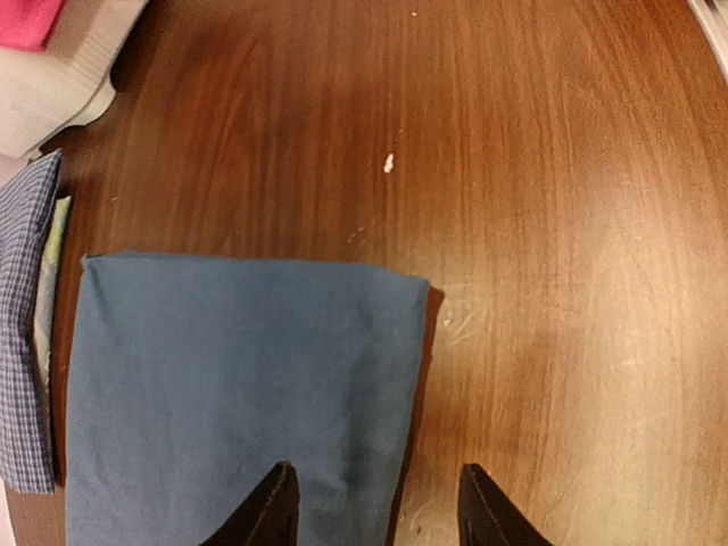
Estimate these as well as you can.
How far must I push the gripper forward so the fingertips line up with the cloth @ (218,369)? About 2.5 inches
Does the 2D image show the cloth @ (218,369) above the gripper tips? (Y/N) Y
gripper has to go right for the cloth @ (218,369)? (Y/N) N
